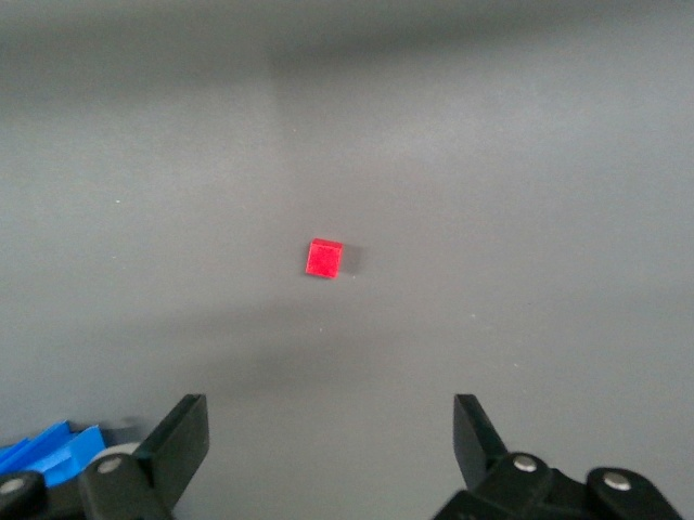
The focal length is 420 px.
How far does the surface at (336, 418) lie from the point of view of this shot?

55.7 centimetres

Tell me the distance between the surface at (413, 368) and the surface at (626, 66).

42.6 centimetres

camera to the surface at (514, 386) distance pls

53.8 centimetres

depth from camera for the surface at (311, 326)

53.2 centimetres

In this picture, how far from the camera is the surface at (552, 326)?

52.1 centimetres

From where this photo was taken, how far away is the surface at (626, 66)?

45.9 centimetres

